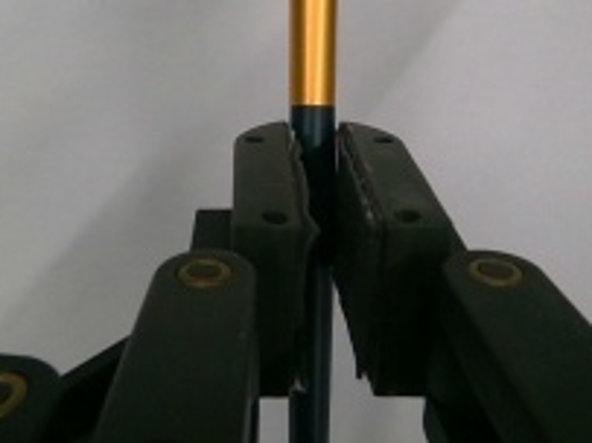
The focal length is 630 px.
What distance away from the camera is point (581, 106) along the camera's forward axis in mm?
153

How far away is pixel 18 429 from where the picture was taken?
0.179 feet

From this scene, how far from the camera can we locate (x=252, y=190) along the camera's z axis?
8.6 cm

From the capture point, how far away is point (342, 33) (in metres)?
0.15

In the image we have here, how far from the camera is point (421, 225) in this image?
7.7cm

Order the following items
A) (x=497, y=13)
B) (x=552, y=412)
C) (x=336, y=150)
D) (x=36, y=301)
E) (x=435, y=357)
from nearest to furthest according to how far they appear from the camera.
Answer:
(x=552, y=412) < (x=435, y=357) < (x=336, y=150) < (x=36, y=301) < (x=497, y=13)

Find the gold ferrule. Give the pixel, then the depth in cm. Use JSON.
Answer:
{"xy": [313, 16], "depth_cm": 9.0}

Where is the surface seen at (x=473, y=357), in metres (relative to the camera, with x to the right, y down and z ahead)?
(0.018, 0.013, 0.065)

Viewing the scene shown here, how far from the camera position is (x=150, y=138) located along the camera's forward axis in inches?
5.44

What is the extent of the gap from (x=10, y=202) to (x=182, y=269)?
0.08m

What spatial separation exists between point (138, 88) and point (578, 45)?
0.11m

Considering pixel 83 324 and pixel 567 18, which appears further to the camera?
pixel 567 18

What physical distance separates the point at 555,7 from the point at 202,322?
0.439 ft

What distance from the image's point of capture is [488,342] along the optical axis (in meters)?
0.06

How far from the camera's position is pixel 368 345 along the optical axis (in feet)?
0.27

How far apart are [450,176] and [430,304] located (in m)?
0.07

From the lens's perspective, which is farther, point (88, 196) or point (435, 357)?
point (88, 196)

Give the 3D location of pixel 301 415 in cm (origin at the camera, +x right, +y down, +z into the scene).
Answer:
(0.1, 2.9, 9.9)
